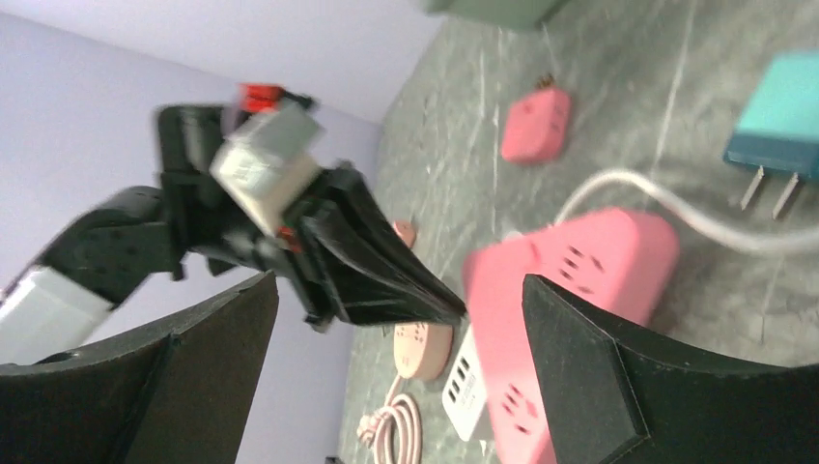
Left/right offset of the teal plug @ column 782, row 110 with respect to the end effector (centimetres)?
14.2 cm right.
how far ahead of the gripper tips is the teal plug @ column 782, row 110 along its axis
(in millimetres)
52 mm.
